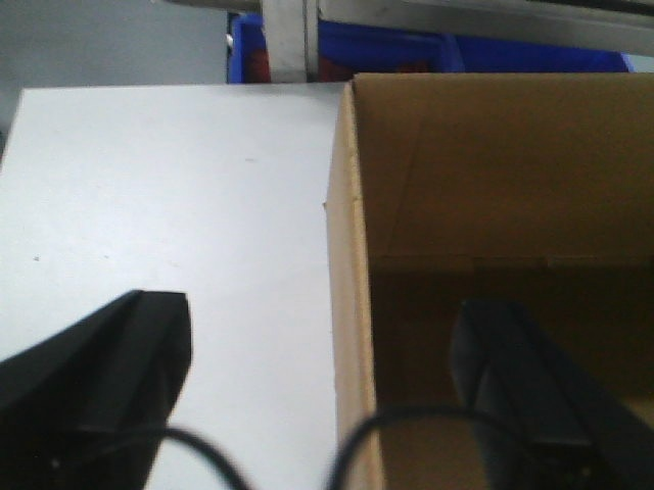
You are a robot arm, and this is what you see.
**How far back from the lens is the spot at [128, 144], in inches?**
23.2

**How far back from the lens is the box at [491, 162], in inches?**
15.4

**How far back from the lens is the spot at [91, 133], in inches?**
23.3

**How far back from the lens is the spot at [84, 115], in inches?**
23.8

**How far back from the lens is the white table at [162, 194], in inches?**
22.0

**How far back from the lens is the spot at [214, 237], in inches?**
21.1

